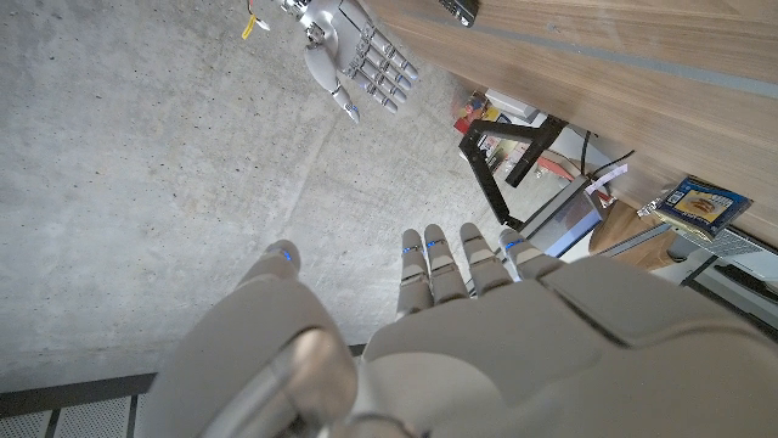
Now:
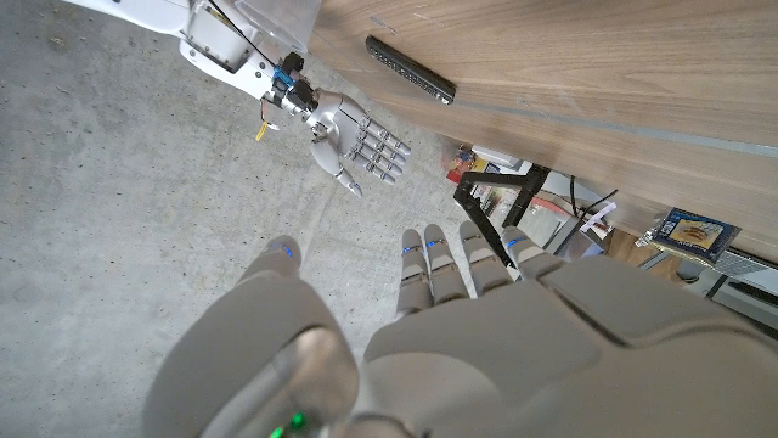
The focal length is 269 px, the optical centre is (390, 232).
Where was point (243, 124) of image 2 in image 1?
[237, 33]
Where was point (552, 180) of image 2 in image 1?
[564, 139]
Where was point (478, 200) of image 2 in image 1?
[484, 152]
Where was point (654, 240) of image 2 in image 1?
[658, 209]
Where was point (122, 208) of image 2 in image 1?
[103, 115]
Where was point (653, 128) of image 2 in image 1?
[698, 67]
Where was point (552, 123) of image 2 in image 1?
[581, 59]
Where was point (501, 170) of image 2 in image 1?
[513, 122]
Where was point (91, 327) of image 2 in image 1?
[80, 238]
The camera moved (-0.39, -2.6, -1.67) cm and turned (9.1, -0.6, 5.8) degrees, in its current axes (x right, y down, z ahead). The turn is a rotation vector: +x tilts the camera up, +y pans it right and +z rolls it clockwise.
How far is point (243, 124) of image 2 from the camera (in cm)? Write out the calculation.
Same point in image 1: (237, 33)
Lens distortion: small, but non-square pixels can throw off triangulation
Depth ~ 76.6 cm
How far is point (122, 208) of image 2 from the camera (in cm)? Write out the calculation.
Same point in image 1: (103, 115)
Lens distortion: small, but non-square pixels can throw off triangulation
Depth ~ 69.6 cm
